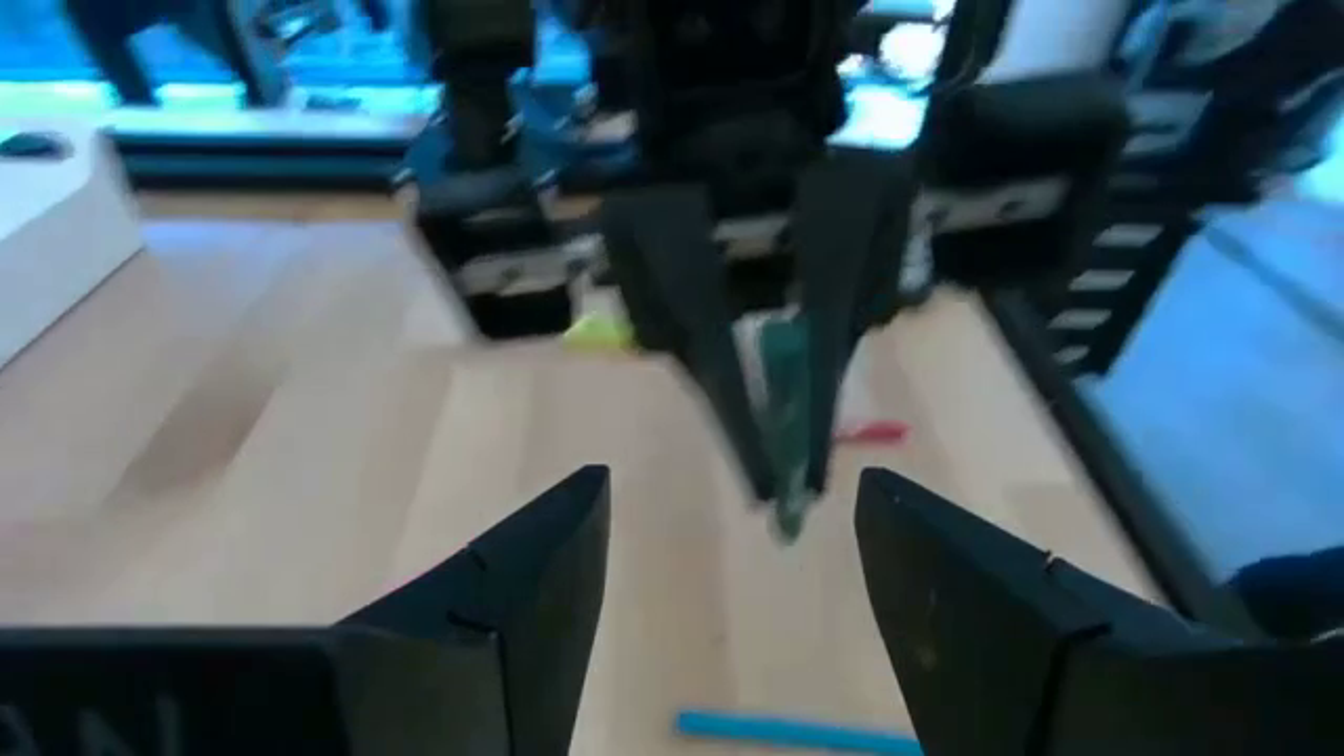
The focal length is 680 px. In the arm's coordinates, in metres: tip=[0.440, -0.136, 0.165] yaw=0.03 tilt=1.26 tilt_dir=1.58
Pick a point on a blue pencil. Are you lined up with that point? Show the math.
Blue pencil: pixel (710, 725)
Spot straight below the gripper: below the image
Offset right in the image ≈ 0.010 m
Offset up in the image ≈ 0.040 m
Image right, in the arm's axes = (cos(yaw), sin(yaw)) = (cos(0.03), sin(0.03)) = (1.000, 0.030)
Image up, in the arm's axes = (-sin(yaw), cos(yaw)) = (-0.030, 1.000)
Move = offset right × image right + offset up × image up = 0.010 × (1.000, 0.030) + 0.040 × (-0.030, 1.000) = (0.009, 0.040) m
New position = tip + move = (0.440, -0.136) + (0.009, 0.040) = (0.449, -0.096) m
Length of the move = √(0.009² + 0.040²) = 0.041 m
Lined up (within 0.02 m)? 0.041 ≥ 0.02, so no
